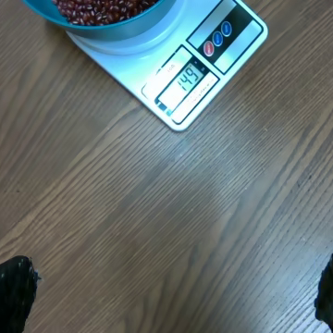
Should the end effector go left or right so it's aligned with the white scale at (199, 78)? right
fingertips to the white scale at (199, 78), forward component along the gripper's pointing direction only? 26.1 cm
